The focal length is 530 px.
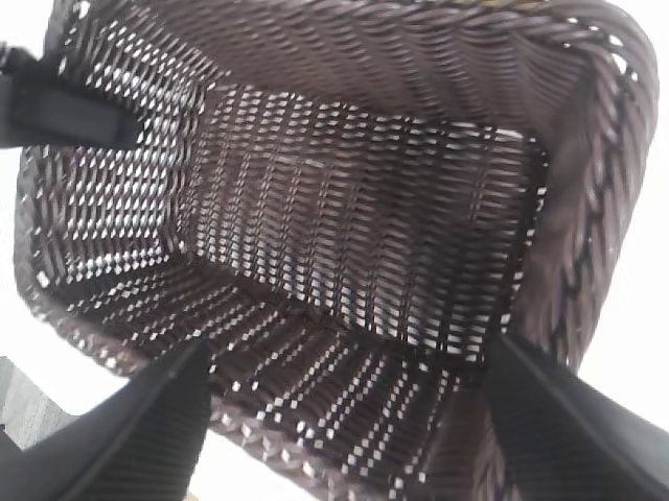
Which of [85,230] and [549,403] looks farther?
[85,230]

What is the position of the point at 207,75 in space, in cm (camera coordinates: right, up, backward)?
(-9.1, 11.4, -37.6)

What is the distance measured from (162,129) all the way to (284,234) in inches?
4.44

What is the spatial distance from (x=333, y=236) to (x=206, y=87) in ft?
0.504

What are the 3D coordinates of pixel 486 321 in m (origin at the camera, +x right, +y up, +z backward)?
(0.077, -0.043, -0.279)

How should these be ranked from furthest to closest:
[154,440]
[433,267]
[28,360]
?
[28,360] → [433,267] → [154,440]

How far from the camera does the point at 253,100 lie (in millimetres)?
376

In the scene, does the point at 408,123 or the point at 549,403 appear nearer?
the point at 549,403

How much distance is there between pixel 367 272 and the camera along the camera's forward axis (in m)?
0.315

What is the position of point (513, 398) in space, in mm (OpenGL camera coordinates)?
(35, -32, -107)

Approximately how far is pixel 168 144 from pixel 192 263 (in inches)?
3.33

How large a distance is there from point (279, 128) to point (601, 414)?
0.307 meters

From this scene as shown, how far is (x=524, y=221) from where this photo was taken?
0.906 feet

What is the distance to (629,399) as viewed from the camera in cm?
25.2

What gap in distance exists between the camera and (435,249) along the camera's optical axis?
0.298m

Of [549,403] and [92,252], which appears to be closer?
[549,403]

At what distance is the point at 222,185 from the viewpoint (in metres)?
0.381

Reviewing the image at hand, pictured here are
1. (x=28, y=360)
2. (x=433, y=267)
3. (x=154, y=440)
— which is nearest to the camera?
(x=154, y=440)

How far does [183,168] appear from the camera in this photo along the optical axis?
1.287 feet

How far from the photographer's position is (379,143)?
1.063 ft

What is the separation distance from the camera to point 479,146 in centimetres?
29.4

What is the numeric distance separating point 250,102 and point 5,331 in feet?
1.179

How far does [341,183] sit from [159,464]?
0.253 meters
